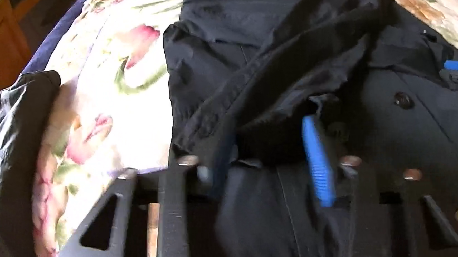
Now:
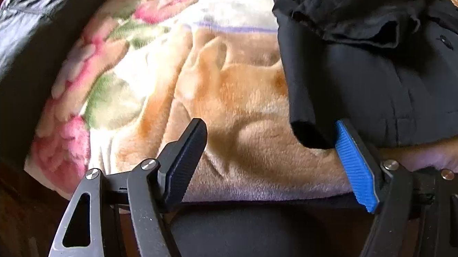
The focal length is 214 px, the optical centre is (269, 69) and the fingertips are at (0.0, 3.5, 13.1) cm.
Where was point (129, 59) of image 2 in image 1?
[71, 207]
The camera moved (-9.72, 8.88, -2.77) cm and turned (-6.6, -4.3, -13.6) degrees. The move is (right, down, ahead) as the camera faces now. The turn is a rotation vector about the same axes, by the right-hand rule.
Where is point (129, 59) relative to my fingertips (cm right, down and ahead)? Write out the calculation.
Match in image 1: (71, 207)
Lens distortion: too large to triangulate
Depth by eye ≈ 16.5 cm
Right of the camera ≈ -12.7 cm
Down from the camera ≈ -0.9 cm
From the fingertips = (right, down, depth) − fingertips = (-12.7, -0.9, 16.5) − (0.0, 3.5, 13.1) = (-12.7, -4.4, 3.4) cm
Between the fingers? no
